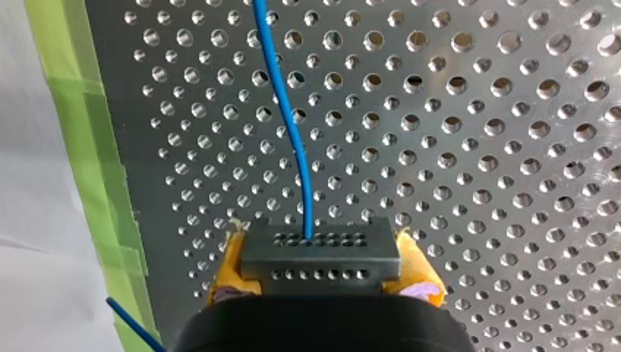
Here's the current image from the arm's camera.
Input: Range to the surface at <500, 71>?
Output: The surface at <500, 71> sits about 20.4 centimeters away.
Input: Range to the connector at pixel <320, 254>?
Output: The connector at pixel <320, 254> sits about 11.1 centimeters away.
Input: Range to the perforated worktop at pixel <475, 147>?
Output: The perforated worktop at pixel <475, 147> sits about 22.6 centimeters away.
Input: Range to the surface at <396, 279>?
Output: The surface at <396, 279> sits about 11.0 centimeters away.
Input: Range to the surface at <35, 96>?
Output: The surface at <35, 96> sits about 28.4 centimeters away.
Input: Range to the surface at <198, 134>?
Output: The surface at <198, 134> sits about 26.4 centimeters away.
